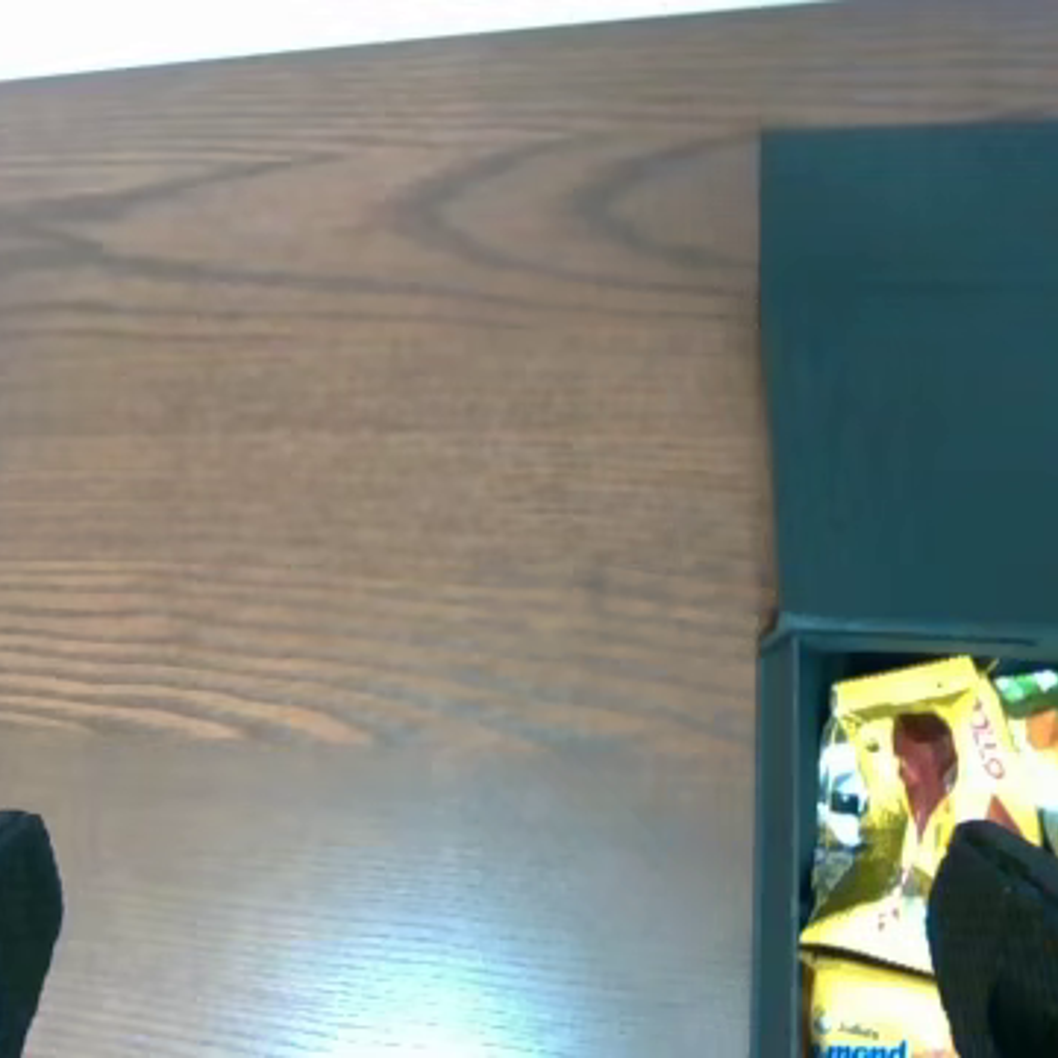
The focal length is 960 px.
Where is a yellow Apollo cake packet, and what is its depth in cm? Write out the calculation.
Location: (921, 768)
Edge pixels: (821, 802), (1037, 826)
Span in the image = sqrt((1037 - 821)**2 + (826 - 802)**2) = 217 px
Physical span ~ 7.3 cm
Distance = focal length * physical span / span in the image = 960 * 7.3 / 217 = 32.3 cm
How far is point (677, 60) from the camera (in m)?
0.46
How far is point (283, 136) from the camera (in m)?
0.49
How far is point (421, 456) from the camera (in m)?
0.44
